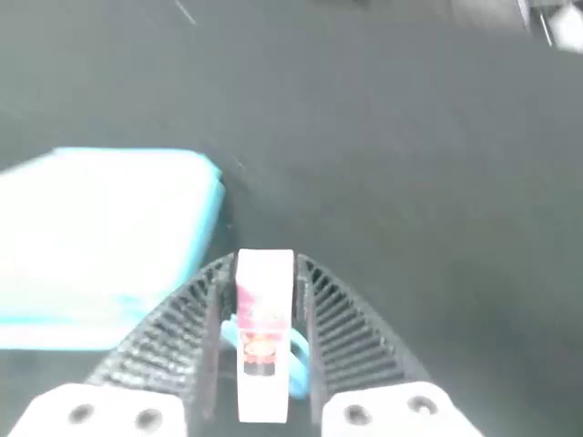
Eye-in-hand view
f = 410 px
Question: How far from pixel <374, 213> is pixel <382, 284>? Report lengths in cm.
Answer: ~5.7 cm

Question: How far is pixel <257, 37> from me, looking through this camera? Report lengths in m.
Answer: ~0.422 m

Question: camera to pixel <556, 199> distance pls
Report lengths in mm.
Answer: ~315 mm

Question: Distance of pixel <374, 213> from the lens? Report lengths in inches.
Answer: ~12.7 in

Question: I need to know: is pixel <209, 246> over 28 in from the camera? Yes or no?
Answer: no

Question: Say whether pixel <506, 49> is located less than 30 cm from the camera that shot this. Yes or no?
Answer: no

